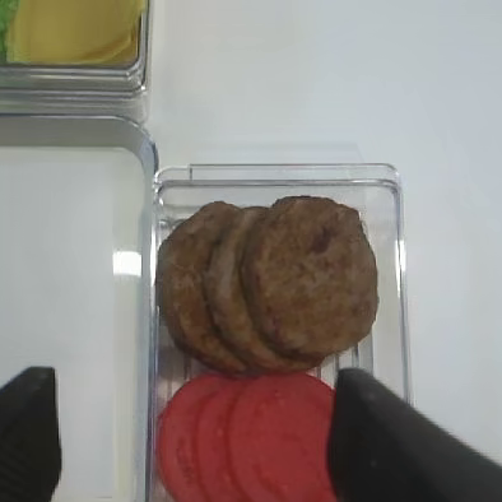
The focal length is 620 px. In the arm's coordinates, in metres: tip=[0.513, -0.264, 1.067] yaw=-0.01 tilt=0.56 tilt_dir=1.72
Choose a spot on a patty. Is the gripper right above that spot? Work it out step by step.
Patty: at (308, 264)
Spot straight below the gripper: (230, 403)
Offset right in the image: about 0.042 m
Offset up in the image: about 0.073 m
Image right, in the arm's axes = (cos(yaw), sin(yaw)) = (cos(-0.01), sin(-0.01)) = (1.000, -0.010)
Image up, in the arm's axes = (-sin(yaw), cos(yaw)) = (0.010, 1.000)
Move = offset right * image right + offset up * image up = 0.042 * (1.000, -0.010) + 0.073 * (0.010, 1.000) = (0.043, 0.073) m
Target = tip + move = (0.513, -0.264) + (0.043, 0.073) = (0.556, -0.191) m
Distance to move = sqrt(0.043^2 + 0.073^2) = 0.085 m
Lined up (within 0.02 m)? 0.085 >= 0.02, so no
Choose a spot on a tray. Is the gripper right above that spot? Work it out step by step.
Tray: at (13, 217)
Spot straight below the gripper: (230, 403)
Offset right in the image: about -0.135 m
Offset up in the image: about 0.113 m
Image right, in the arm's axes = (cos(yaw), sin(yaw)) = (cos(-0.01), sin(-0.01)) = (1.000, -0.010)
Image up, in the arm's axes = (-sin(yaw), cos(yaw)) = (0.010, 1.000)
Move = offset right * image right + offset up * image up = -0.135 * (1.000, -0.010) + 0.113 * (0.010, 1.000) = (-0.134, 0.114) m
Target = tip + move = (0.513, -0.264) + (-0.134, 0.114) = (0.379, -0.150) m
Distance to move = sqrt((-0.134)^2 + 0.114^2) = 0.176 m
Lined up (within 0.02 m)? 0.176 >= 0.02, so no
